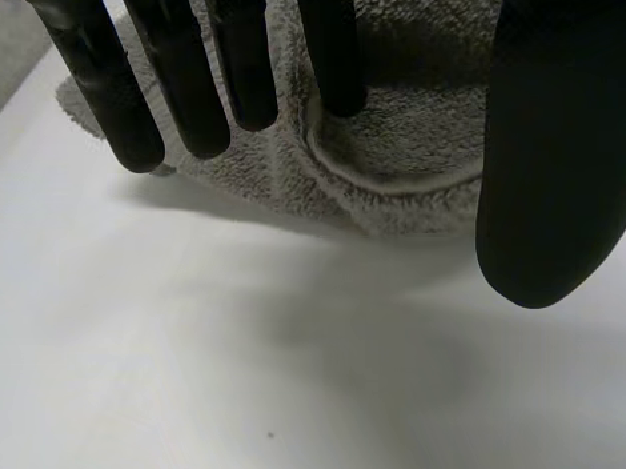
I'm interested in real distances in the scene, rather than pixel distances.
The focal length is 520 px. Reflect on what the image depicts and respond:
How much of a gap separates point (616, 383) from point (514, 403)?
35 millimetres

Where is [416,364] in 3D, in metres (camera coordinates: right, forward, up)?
(0.042, 0.215, -0.053)

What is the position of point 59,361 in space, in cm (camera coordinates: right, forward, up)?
(-15.2, 31.7, -7.6)

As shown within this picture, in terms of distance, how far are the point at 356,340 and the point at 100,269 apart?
0.656 feet

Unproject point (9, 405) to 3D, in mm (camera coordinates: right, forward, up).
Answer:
(-183, 318, -103)

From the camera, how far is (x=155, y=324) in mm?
293

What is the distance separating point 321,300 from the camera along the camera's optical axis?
0.252 meters

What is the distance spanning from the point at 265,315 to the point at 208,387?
43 mm

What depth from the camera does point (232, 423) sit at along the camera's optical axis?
235 millimetres

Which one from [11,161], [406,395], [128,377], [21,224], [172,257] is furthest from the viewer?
[11,161]

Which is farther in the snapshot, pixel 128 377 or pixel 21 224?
pixel 21 224

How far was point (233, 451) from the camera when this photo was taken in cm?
22.7

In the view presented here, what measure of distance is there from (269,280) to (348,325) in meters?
0.055

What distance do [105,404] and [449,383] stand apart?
0.179m

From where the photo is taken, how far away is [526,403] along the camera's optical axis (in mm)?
190

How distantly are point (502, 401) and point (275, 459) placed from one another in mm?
94

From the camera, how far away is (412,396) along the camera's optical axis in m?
0.208

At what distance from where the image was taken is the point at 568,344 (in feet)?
0.642

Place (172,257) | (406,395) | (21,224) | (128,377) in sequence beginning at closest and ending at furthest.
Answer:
(406,395) < (128,377) < (172,257) < (21,224)

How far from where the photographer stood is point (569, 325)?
19.9 centimetres

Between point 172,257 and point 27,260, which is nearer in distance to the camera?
point 172,257

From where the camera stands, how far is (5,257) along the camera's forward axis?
43.4 centimetres

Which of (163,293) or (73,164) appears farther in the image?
(73,164)
